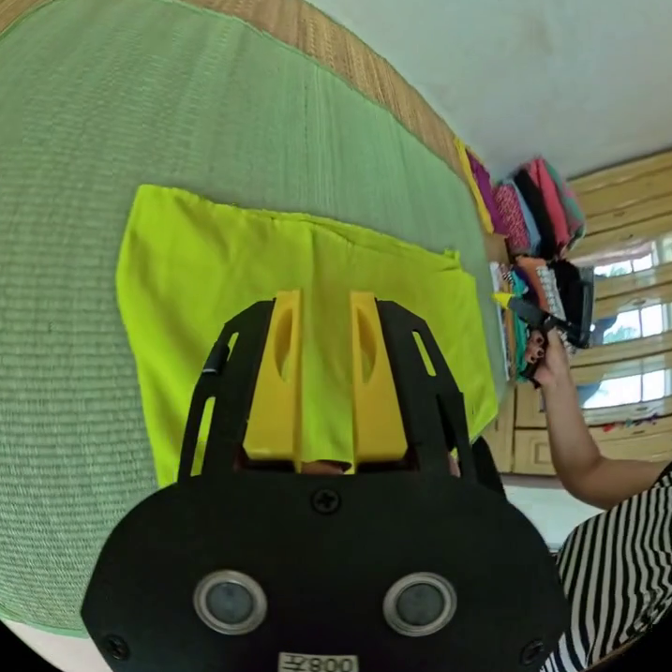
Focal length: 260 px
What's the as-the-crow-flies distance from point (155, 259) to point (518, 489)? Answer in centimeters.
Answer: around 248.8 centimetres
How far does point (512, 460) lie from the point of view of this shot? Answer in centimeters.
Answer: around 166.4 centimetres
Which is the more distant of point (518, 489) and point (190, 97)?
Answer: point (518, 489)
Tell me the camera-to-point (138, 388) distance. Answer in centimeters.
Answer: around 16.3 centimetres
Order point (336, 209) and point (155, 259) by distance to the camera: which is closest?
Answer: point (155, 259)
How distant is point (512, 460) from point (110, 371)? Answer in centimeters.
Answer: around 235.3 centimetres
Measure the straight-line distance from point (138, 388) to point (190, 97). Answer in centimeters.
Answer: around 30.0 centimetres
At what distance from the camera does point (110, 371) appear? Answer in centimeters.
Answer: around 14.9 centimetres
